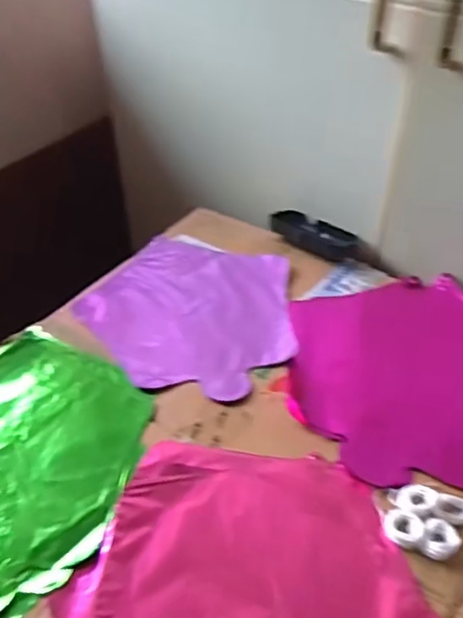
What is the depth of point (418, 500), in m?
0.463
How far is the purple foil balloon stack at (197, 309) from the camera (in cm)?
64.4
